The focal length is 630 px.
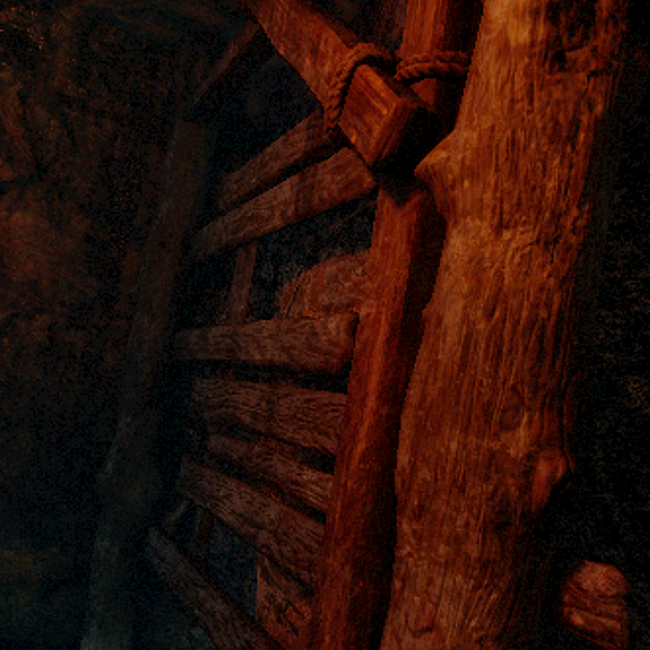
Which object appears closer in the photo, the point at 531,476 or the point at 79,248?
the point at 531,476

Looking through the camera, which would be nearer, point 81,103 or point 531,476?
point 531,476

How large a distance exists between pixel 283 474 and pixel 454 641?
1.40m

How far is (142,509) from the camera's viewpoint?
13.9 feet

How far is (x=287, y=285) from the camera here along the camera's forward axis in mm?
3797

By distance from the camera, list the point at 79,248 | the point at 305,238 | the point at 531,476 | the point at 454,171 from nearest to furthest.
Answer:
the point at 531,476, the point at 454,171, the point at 305,238, the point at 79,248

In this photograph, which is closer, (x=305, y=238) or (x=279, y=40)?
(x=279, y=40)

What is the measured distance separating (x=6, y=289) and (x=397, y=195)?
348cm

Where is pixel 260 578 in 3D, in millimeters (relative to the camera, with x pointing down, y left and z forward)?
(1168, 300, 2788)

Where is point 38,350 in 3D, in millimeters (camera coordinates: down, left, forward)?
(197, 2075, 4410)

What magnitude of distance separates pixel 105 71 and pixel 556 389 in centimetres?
443

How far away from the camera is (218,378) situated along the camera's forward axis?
3.66 metres

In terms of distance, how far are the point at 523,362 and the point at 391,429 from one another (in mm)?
525

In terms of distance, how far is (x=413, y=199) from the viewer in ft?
5.91

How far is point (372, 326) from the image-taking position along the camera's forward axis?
1.83 metres

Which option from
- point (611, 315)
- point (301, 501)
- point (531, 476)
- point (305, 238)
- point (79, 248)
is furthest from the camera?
point (79, 248)

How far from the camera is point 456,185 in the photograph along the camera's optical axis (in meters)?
1.46

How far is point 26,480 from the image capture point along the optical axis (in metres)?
4.36

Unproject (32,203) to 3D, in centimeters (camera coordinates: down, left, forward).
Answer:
(-86, 210, 444)

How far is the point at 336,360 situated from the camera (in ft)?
7.73

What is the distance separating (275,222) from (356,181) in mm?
767

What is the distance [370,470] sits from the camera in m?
1.72

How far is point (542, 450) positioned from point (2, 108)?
444 centimetres
